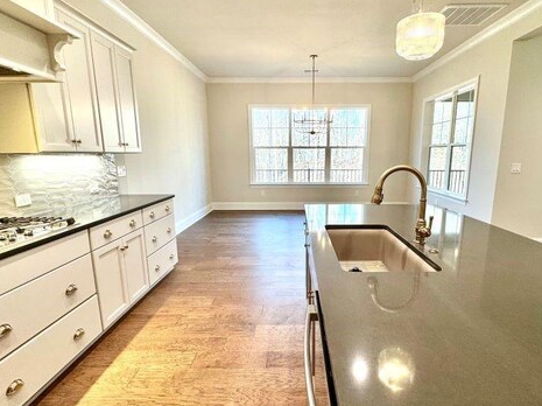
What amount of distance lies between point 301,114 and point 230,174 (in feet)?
6.76

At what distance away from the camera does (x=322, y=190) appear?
6660 millimetres

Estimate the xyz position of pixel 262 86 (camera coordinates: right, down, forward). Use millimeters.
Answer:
(-117, -2464, 6415)

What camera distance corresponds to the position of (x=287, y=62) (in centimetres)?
518

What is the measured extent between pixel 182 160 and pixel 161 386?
3.91 metres

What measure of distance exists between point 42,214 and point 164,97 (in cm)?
277

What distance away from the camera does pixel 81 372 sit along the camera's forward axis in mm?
1882

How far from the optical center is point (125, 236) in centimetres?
238

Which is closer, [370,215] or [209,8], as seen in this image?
[370,215]

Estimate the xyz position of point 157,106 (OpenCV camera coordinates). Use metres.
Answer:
(-1.53, -1.33, 4.30)

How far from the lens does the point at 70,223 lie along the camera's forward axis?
1.92 meters

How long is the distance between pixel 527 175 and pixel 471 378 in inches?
163

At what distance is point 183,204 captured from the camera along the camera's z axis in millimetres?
5183

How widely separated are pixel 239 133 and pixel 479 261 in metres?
5.97

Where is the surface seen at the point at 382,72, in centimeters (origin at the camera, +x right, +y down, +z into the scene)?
(228, -259, 578)

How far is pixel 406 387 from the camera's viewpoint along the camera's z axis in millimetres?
515

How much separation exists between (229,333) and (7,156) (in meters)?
1.90

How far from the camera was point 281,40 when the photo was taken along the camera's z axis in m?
4.18

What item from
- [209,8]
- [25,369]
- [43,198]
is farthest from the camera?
[209,8]

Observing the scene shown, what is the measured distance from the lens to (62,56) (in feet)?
6.85

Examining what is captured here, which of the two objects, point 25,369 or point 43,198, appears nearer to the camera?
point 25,369

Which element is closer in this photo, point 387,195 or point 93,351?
point 93,351

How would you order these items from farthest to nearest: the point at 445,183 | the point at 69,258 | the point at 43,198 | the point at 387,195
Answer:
1. the point at 387,195
2. the point at 445,183
3. the point at 43,198
4. the point at 69,258
